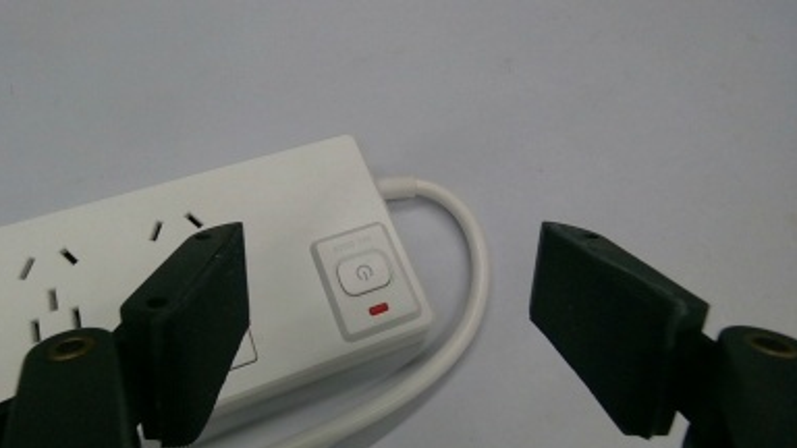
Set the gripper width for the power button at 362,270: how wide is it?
Around 1.7 cm
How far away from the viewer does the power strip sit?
Around 15.4 cm
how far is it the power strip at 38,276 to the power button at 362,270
Around 11.2 cm
